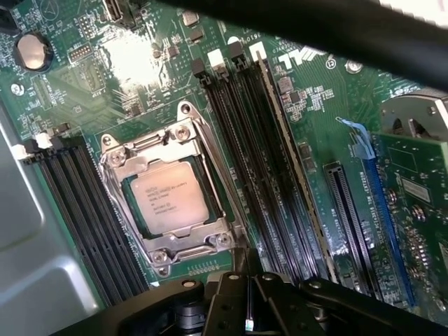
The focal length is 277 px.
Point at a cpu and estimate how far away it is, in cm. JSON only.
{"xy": [168, 200], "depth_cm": 16.8}
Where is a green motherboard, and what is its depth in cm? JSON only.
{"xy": [133, 69], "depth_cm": 16.3}
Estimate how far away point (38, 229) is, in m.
0.183
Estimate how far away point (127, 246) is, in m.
0.188
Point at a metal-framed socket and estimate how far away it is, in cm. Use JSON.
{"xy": [123, 165], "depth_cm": 17.1}
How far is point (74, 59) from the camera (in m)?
0.169
